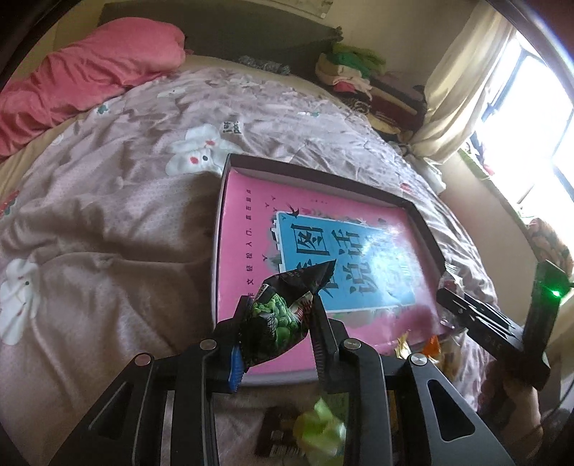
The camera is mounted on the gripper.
which of the green wrapper at (319, 430) and the shallow dark-rimmed box at (323, 176) does the camera see from farther away
Answer in a sentence.
Between the green wrapper at (319, 430) and the shallow dark-rimmed box at (323, 176), the object deeper in the scene is the shallow dark-rimmed box.
Given the black snack packet at (283, 319) and the spot at pixel (220, 251), return the one farther from the camera. Answer in a sentence.
Comparing the spot at pixel (220, 251) and the black snack packet at (283, 319), the more distant object is the spot at pixel (220, 251).
Tell me how much more distant the spot at pixel (172, 132) is than the spot at pixel (160, 197). Answer in a sentence.
The depth offset of the spot at pixel (172, 132) relative to the spot at pixel (160, 197) is 8.7 cm.
